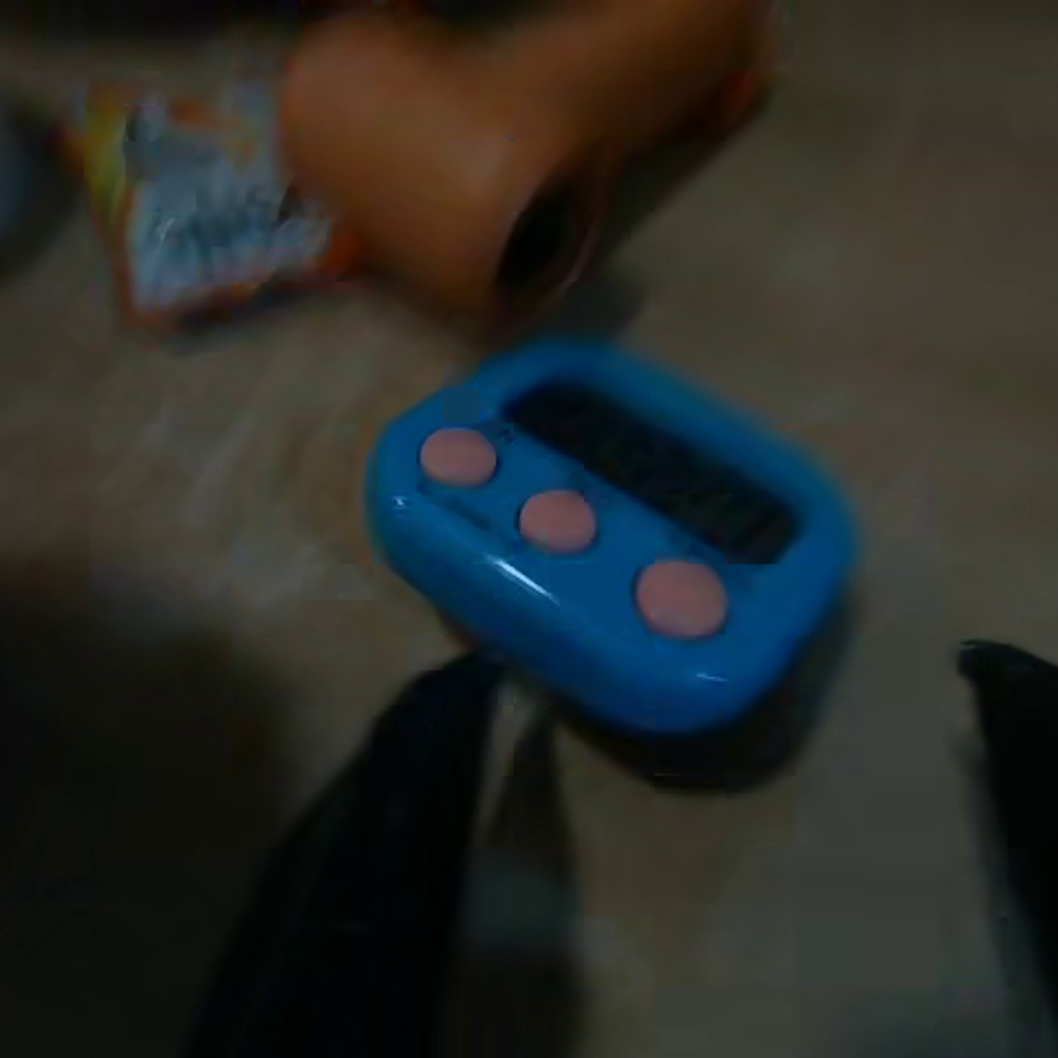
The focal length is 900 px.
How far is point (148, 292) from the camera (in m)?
0.165
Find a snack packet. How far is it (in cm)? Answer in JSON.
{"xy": [184, 190], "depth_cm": 17.0}
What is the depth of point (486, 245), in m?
0.141
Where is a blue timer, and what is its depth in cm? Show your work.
Pixel: (611, 530)
Endpoints: (406, 413), (803, 647)
Apparent size = √((803 − 406)² + (647 − 413)²) = 461 px
Real size ≈ 6.4 cm
Distance = focal length × real size ÷ apparent size = 900 × 6.4 ÷ 461 = 12.5 cm
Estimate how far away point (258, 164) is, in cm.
17.5
